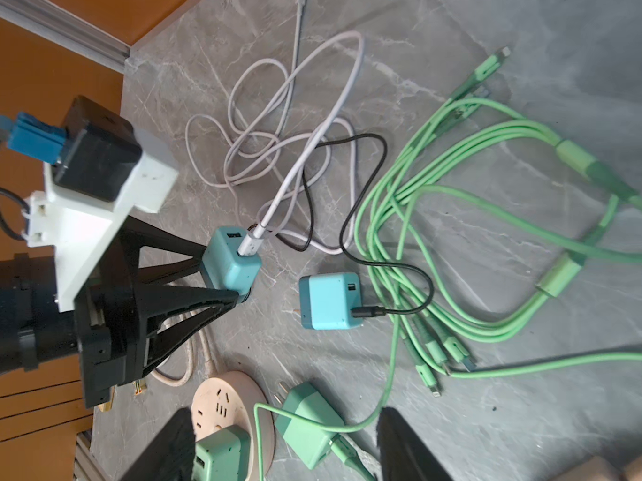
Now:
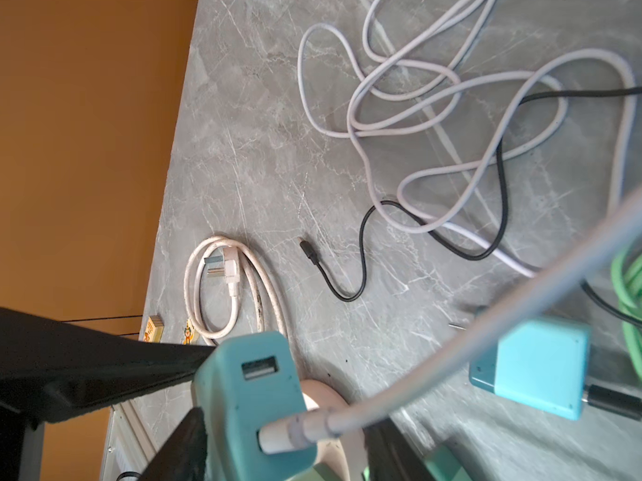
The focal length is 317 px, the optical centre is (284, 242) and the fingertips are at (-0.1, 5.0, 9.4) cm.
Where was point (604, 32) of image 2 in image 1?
[339, 108]
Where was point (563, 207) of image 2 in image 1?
[338, 208]
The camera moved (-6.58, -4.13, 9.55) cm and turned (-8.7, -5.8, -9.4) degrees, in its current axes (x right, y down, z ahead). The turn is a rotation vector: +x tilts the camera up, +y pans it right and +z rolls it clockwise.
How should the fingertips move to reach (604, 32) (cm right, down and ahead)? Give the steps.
In image 1: (339, 108)
Lens distortion: small
Corrected for the turn = (339, 108) rotated by (8.7, 5.8, 9.4) degrees = (407, 57)
Parallax in x = 407 - 604 = -197 px
Pixels from centre = 407 - 284 = 123 px
Depth = (focal length * move right - pixels from centre * move ahead) / parallax = (317 * (-6.58) - 123 * 9.55) / (-197) = (-2085.86 - 1174.65) / (-197) = -3260.51 / (-197) = 16.6 cm
Right of the camera ~ 16.8 cm
Down from the camera ~ -10.4 cm
From the fingertips = (right, down, depth) - fingertips = (16.8, -10.4, 16.6) - (-0.1, 5.0, 9.4) = (16.9, -15.4, 7.2) cm
Is that point where the fingertips would close? no
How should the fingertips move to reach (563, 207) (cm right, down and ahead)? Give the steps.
In image 1: (338, 208)
Lens distortion: small
Corrected for the turn = (338, 208) rotated by (8.7, 5.8, 9.4) degrees = (383, 169)
Parallax in x = 383 - 563 = -180 px
Pixels from centre = 383 - 284 = 99 px
Depth = (focal length * move right - pixels from centre * move ahead) / parallax = (317 * (-6.58) - 99 * 9.55) / (-180) = (-2085.86 - 945.45) / (-180) = -3031.31 / (-180) = 16.8 cm
Right of the camera ~ 14.8 cm
Down from the camera ~ -1.7 cm
From the fingertips = (right, down, depth) - fingertips = (14.8, -1.7, 16.8) - (-0.1, 5.0, 9.4) = (14.9, -6.7, 7.4) cm
Is that point where the fingertips would close? no
